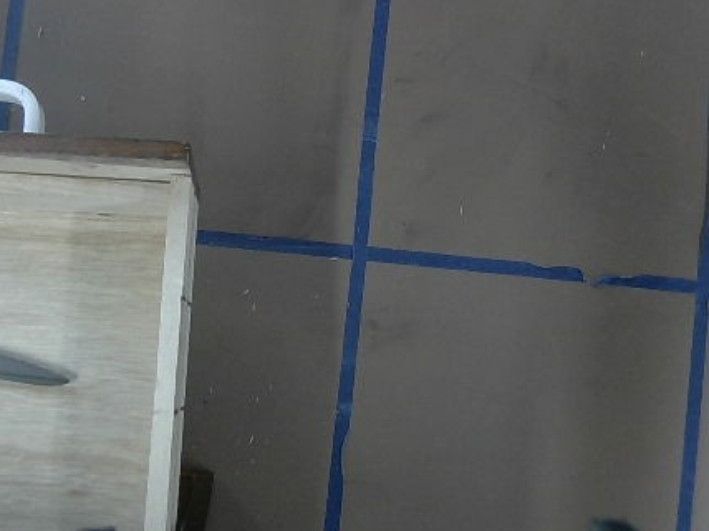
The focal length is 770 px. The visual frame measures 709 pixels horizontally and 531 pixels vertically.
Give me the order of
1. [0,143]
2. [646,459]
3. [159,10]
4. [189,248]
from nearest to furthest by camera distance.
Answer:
[0,143], [189,248], [159,10], [646,459]

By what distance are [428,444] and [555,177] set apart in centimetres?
19.9

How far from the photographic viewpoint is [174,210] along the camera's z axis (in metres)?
0.343

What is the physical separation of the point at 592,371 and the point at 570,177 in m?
0.132

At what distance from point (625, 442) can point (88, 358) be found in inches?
14.18

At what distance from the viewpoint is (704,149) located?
21.59 inches

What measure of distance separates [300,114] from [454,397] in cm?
21.4

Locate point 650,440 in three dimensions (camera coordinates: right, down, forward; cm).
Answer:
(19.8, 11.8, 53.7)

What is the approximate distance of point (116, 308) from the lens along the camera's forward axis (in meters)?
0.377

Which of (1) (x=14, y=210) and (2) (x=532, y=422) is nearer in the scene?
(1) (x=14, y=210)

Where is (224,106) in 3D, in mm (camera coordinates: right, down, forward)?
(-86, -105, 504)

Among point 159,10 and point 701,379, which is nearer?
point 159,10

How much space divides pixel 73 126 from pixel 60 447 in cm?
22.4

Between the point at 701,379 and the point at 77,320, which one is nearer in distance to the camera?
the point at 77,320

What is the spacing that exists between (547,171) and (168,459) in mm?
330

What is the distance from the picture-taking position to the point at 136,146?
0.325 m

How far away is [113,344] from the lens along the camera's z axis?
37.4cm

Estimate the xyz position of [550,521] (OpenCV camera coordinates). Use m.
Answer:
(0.130, 0.171, 0.526)

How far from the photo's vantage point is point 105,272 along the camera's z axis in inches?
14.91

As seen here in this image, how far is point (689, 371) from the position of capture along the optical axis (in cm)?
54.2

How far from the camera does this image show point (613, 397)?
1.753 ft

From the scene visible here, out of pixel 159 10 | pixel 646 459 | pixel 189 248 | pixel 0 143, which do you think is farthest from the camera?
pixel 646 459

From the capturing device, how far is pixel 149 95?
0.497 m
